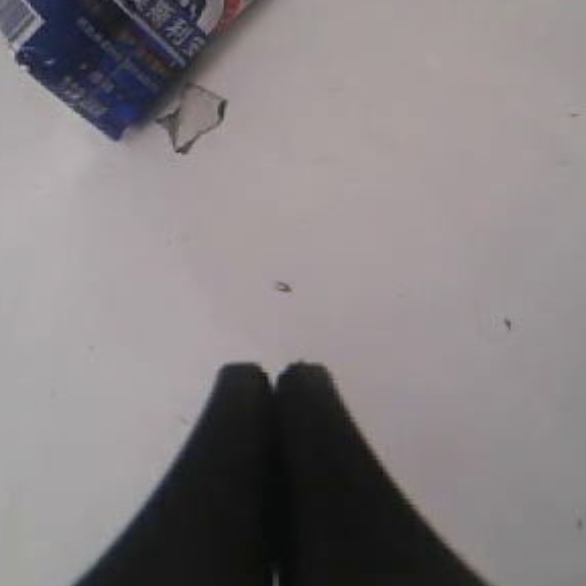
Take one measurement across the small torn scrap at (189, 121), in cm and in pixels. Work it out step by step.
Actual size ≈ 1.8 cm
Edge pixels: (171, 142), (213, 95)
Size in the image = √((213 - 171)² + (142 - 95)²) = 63 px
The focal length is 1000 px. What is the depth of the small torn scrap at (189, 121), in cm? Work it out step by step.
Depth = focal length × actual size / size in the image = 1000 × 1.8 / 63 = 28.6 cm
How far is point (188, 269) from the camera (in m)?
0.261
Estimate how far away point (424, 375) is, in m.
0.211
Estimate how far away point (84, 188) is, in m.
0.297
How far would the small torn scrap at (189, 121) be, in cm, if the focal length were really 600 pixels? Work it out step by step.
Depth = focal length × actual size / size in the image = 600 × 1.8 / 63 = 17.1 cm
